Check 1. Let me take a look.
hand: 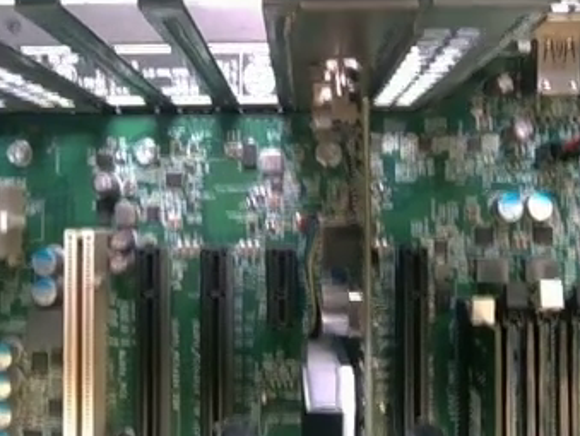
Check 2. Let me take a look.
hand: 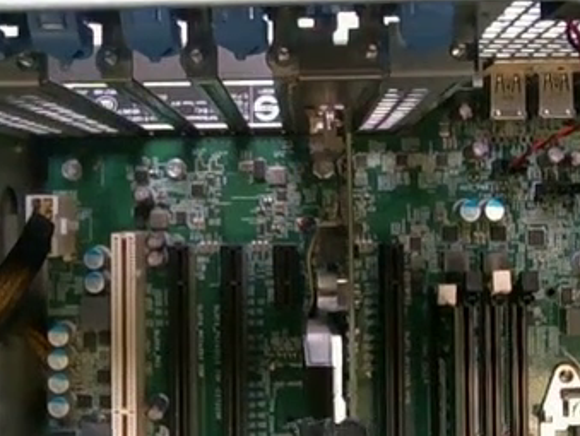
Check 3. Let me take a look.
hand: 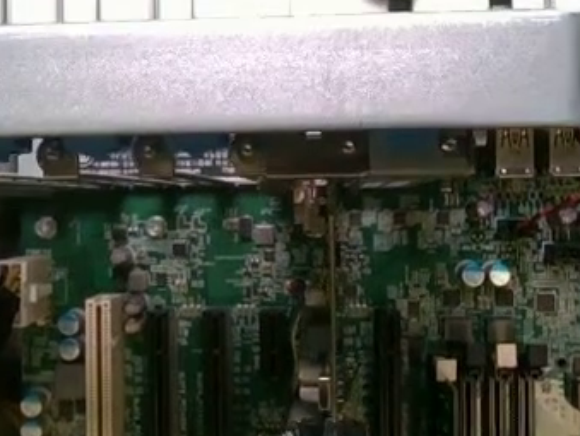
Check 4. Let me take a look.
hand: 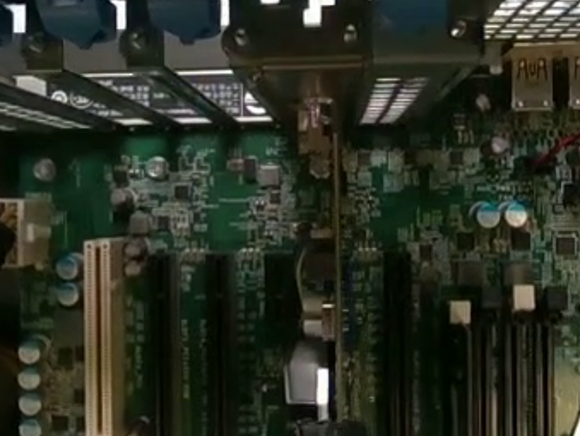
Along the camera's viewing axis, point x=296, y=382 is 17 cm out.
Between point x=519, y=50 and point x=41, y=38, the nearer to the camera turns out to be point x=41, y=38.
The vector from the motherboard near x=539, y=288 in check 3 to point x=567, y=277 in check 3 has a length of 1 cm.
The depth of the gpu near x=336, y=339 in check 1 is 15 cm.
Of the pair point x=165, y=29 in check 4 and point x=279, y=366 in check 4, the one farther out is point x=279, y=366 in check 4.
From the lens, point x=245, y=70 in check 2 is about 16 cm away.
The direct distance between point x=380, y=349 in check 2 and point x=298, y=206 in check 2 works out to 6 cm.
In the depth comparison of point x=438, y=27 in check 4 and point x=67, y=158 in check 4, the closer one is point x=438, y=27 in check 4.
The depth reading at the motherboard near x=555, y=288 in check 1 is 20 cm.
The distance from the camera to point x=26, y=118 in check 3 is 10 cm.
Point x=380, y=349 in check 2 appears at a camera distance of 27 cm.
